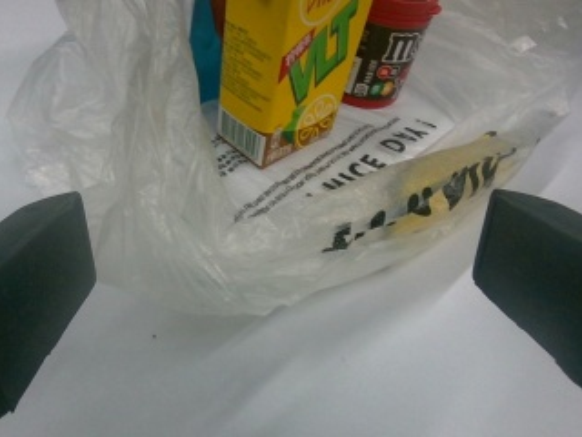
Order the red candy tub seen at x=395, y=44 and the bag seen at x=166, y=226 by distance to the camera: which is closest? the bag
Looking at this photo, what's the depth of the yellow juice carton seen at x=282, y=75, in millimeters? 191 millimeters
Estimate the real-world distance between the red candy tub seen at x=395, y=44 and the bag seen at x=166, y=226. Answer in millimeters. 204 millimeters
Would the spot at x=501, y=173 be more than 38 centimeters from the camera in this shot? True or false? false
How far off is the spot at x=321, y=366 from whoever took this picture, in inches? 6.1 inches
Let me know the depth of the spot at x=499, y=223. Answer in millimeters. 87 millimeters
